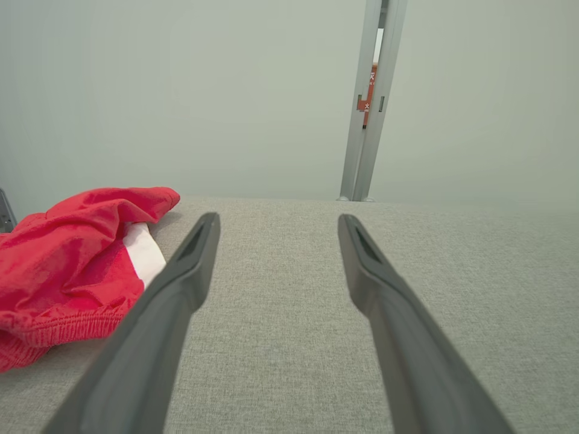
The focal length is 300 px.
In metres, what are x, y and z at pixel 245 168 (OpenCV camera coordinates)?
(-0.114, -0.127, 0.754)

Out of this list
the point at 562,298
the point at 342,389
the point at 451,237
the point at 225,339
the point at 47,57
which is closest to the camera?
the point at 342,389

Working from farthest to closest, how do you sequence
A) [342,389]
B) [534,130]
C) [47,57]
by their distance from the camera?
[534,130], [47,57], [342,389]

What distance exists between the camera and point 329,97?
0.678 metres

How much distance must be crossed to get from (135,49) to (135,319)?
2.413 feet

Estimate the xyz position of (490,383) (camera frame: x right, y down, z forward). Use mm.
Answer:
(147, 122, 226)

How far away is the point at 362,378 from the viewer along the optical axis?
222 mm

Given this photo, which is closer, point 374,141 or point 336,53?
point 336,53

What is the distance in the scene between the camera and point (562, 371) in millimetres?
237

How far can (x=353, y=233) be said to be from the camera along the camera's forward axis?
0.314 feet

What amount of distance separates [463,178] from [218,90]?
656mm

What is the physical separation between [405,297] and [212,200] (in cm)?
42.5

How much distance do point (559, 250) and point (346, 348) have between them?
334 millimetres

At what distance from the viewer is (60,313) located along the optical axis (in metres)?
0.195

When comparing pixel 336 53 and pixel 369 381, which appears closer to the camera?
pixel 369 381

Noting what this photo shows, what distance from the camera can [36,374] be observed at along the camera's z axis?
0.203 meters

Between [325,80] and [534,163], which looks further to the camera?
[534,163]

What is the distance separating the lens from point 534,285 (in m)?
0.320

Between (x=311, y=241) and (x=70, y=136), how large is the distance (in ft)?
2.317

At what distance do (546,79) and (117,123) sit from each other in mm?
1007

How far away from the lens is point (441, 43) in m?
0.633

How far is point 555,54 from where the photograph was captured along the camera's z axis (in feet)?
2.137

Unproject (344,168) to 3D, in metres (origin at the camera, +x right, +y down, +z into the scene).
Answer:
(0.141, -0.126, 0.768)
